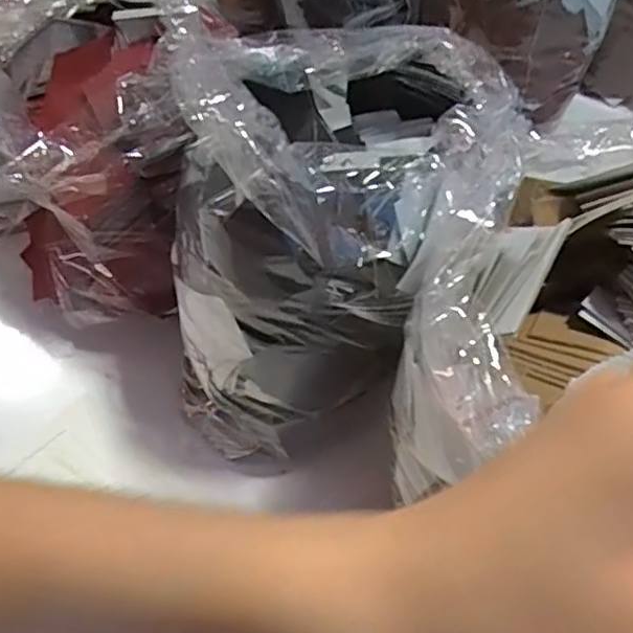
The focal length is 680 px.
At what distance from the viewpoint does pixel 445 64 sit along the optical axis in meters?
0.419

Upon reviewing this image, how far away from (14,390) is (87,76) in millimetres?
286

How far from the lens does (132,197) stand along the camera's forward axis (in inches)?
17.60

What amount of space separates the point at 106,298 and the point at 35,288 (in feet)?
0.302

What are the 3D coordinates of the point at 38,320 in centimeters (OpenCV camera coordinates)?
(-22.7, 0.3, 55.6)

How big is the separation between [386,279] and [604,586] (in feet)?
0.750

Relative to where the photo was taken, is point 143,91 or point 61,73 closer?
point 143,91

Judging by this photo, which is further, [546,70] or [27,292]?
[546,70]

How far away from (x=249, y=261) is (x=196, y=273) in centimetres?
4.5

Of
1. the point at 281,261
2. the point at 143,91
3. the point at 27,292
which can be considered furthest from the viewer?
the point at 27,292

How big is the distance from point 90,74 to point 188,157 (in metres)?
0.148

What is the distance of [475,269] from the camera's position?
33.1 centimetres

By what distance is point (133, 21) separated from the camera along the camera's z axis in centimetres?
49.9

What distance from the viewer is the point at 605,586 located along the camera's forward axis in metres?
0.137

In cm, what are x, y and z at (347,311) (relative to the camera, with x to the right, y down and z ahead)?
(1.6, -0.3, 35.4)

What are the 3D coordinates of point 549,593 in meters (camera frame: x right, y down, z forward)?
(0.048, 0.057, 0.140)

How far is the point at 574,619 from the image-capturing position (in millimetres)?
138

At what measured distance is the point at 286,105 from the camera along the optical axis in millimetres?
432

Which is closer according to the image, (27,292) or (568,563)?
(568,563)

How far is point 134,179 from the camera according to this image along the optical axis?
440mm

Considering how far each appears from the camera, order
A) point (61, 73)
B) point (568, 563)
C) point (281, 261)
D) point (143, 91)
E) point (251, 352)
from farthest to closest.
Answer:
point (61, 73) → point (143, 91) → point (251, 352) → point (281, 261) → point (568, 563)

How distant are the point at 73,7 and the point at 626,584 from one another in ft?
1.765

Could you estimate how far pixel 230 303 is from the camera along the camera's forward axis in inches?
14.30
